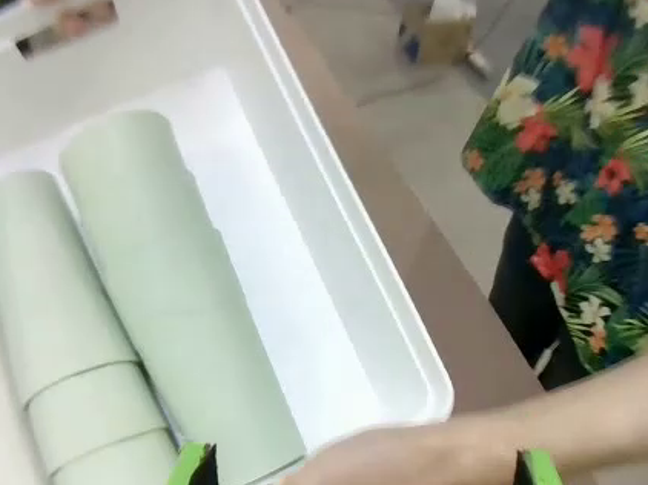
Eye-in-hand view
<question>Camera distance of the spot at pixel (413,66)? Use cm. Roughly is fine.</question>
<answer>215 cm</answer>
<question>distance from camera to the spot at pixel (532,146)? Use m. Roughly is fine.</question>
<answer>0.53 m</answer>
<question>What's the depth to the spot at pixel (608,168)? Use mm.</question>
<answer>442 mm</answer>
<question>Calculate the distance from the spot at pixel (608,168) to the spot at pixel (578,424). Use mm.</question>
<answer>291 mm</answer>
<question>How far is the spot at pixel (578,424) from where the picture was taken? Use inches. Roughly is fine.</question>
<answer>9 in</answer>
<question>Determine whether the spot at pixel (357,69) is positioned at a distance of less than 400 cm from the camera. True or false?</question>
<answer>True</answer>
